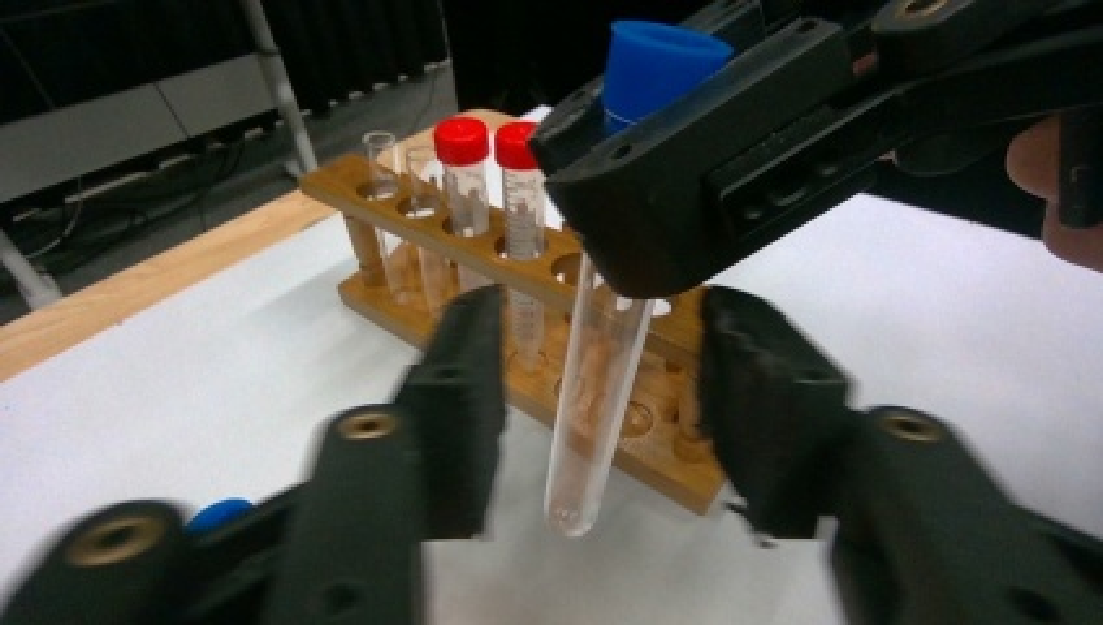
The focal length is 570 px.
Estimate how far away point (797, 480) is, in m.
0.08
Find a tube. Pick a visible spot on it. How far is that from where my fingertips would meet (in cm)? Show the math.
Where the fingertips would meet: pixel (603, 346), depth ≈ 11.2 cm
Tube: pixel (591, 391), depth ≈ 11.2 cm
Forward = object depth - fingertip depth = 11.2 - 11.2 = 0.0 cm
Right of the fingertips ≈ -0.2 cm
Down from the fingertips ≈ 0.9 cm
Straight-line distance = √(forward² + right² + down²) = √(0.0² + (-0.2)² + 0.9²) = 0.9 cm
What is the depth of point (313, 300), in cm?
35.0
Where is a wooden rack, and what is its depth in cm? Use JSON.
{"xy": [430, 222], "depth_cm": 25.0}
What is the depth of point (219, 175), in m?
1.85
